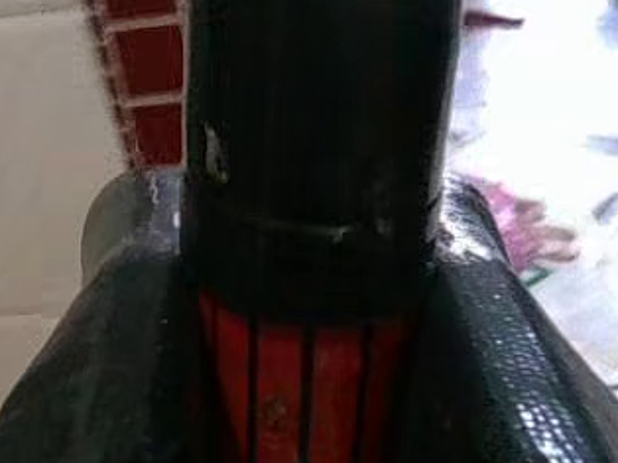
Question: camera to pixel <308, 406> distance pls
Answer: ~7.3 centimeters

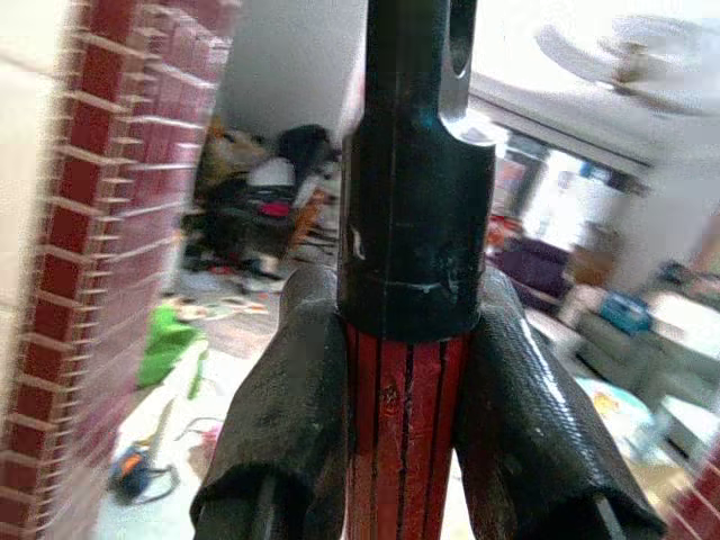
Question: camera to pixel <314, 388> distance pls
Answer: ~5.9 centimeters

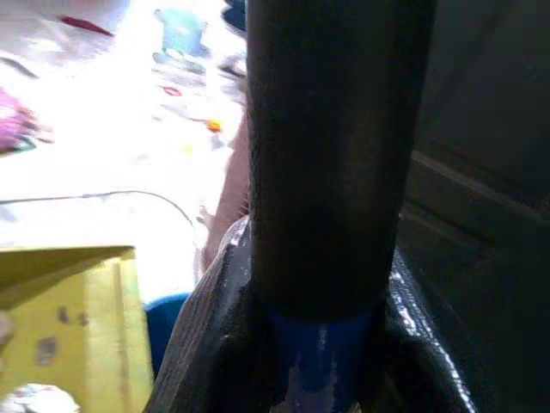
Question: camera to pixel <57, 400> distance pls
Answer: ~39.4 centimeters

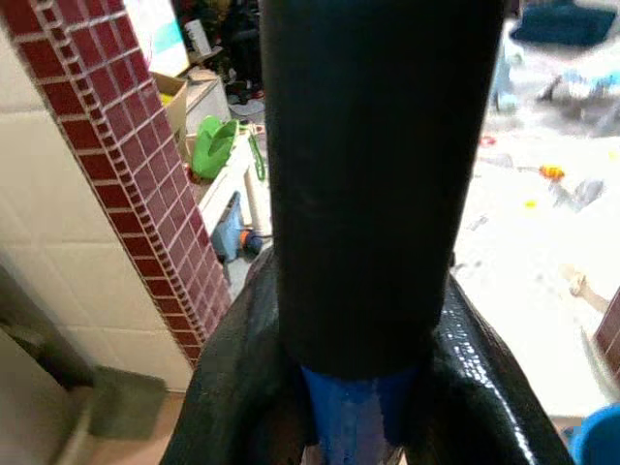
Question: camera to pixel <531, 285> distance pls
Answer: ~105.1 centimeters

